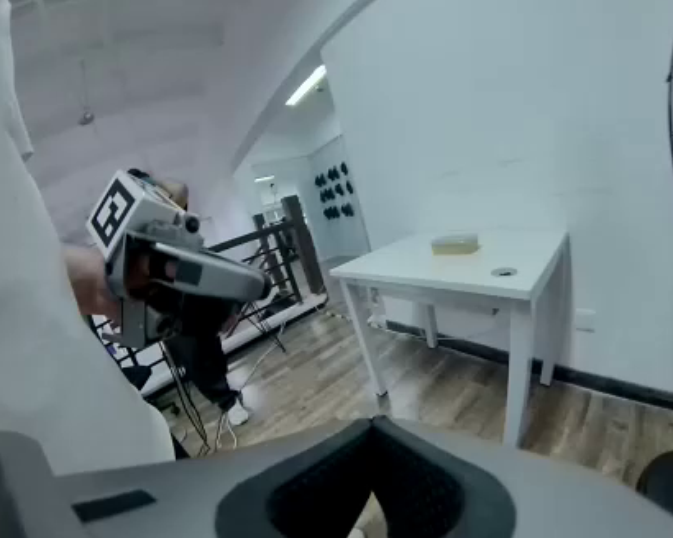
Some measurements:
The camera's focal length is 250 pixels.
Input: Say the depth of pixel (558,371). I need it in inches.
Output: 33.4 inches
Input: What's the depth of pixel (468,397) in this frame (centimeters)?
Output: 104.0 centimeters
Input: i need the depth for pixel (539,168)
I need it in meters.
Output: 0.741 meters
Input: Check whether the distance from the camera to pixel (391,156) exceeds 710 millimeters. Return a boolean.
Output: true
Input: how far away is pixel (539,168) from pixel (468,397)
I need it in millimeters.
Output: 1103 millimeters
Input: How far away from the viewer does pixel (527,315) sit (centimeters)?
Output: 47.0 centimeters
